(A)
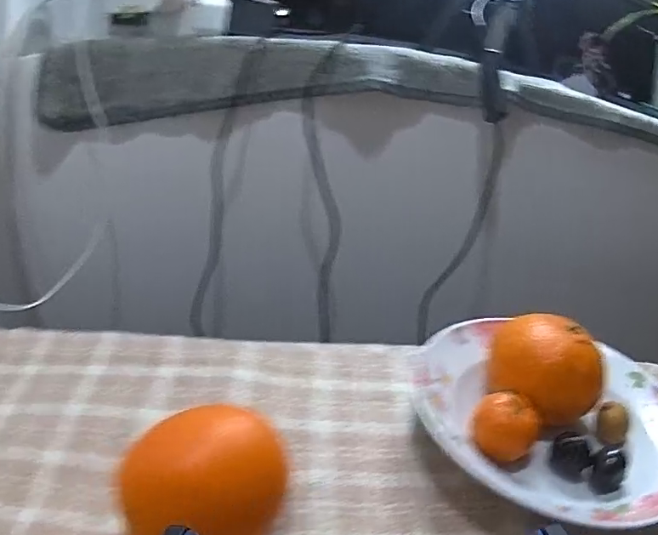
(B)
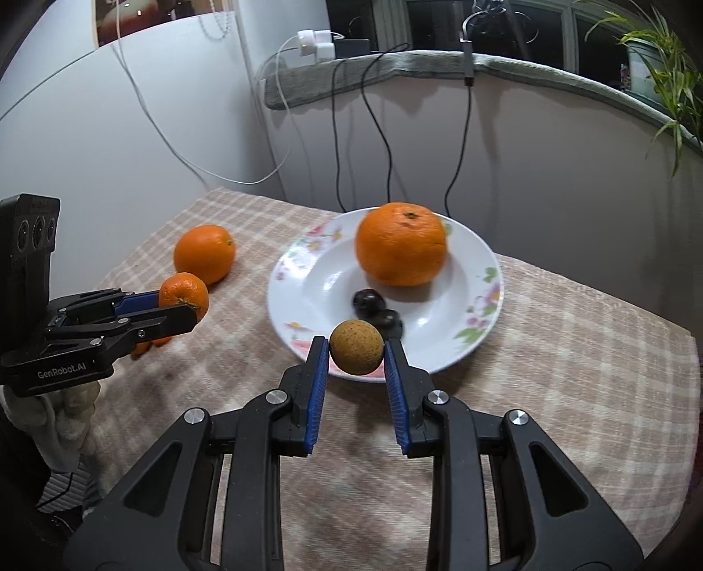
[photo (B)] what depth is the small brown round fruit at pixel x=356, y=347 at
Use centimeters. The small brown round fruit at pixel x=356, y=347 sits about 11.3 centimetres away.
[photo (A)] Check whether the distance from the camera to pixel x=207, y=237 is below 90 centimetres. Yes.
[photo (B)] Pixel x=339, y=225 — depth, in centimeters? I'd estimate 25.6 centimetres.
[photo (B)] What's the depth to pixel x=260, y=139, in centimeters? Estimated at 54.0 centimetres.
